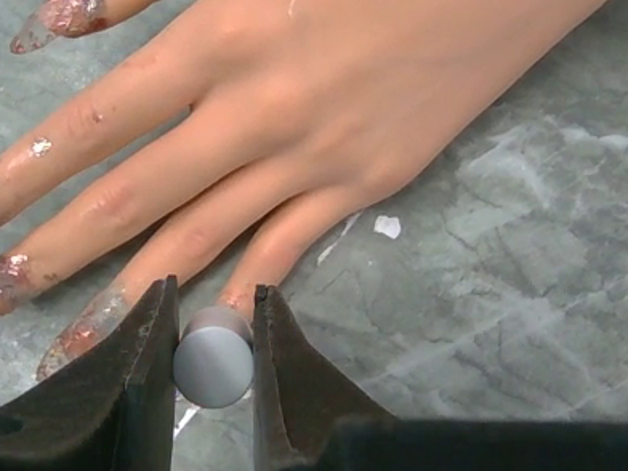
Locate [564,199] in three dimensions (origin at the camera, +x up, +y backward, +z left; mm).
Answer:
(10, -196, -67)

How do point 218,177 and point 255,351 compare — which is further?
point 218,177

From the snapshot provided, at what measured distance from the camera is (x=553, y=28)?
0.17 m

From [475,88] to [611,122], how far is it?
52 mm

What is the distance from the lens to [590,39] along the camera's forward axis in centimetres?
19.8

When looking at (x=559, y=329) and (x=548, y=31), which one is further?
(x=559, y=329)

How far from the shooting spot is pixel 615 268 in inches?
7.64

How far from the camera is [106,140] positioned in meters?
0.17

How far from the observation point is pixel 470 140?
0.648 ft

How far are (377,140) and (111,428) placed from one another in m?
0.11

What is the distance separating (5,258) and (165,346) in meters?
0.09

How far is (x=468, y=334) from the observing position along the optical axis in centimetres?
19.4

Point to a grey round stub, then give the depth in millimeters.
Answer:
(213,364), 129 millimeters

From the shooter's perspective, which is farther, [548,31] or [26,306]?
[26,306]

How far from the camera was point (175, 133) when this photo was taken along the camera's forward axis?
0.17 m

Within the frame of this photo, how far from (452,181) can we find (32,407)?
0.14 metres

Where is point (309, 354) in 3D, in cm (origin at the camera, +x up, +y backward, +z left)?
(-1.7, -10.3, 0.1)

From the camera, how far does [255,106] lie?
6.36 inches
